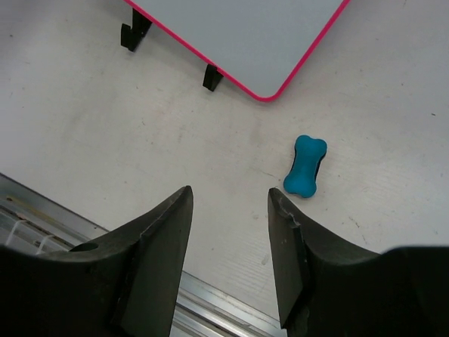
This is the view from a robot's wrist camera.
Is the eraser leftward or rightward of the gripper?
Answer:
right
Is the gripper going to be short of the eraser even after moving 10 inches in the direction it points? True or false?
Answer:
false
